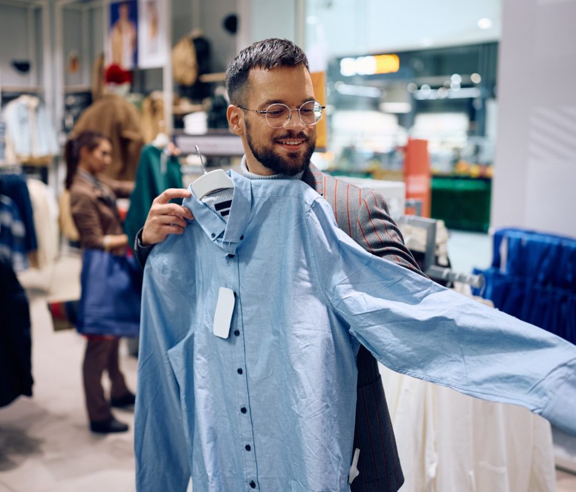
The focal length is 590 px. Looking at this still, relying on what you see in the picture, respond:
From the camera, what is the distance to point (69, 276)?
6925 millimetres

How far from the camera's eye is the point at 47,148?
7479 millimetres

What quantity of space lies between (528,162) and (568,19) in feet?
2.50

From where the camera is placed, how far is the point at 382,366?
2.03 metres

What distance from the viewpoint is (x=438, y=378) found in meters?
1.10

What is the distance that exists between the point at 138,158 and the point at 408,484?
516cm

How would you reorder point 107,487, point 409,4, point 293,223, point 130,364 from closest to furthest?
point 293,223, point 107,487, point 130,364, point 409,4

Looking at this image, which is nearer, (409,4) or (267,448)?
(267,448)

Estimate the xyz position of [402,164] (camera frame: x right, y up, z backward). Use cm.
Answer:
(130, 93, -673)

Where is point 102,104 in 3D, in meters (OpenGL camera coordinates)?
(-1.99, 1.52, -6.36)

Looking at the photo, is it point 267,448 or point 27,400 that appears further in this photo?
point 27,400

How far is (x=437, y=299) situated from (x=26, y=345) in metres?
2.38

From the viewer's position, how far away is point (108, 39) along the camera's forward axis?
6.96 metres

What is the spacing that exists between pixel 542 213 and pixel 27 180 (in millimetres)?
5184

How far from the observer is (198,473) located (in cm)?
137

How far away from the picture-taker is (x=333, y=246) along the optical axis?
1.21 m

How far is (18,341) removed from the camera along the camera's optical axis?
287 centimetres

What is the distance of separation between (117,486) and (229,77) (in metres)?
2.12

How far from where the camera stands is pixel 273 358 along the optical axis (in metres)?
1.27

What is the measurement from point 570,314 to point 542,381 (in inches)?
82.7

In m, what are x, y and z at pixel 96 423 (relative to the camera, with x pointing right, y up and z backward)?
(-1.03, -0.96, -3.19)

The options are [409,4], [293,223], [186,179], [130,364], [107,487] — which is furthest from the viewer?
[409,4]

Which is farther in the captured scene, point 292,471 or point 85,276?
point 85,276
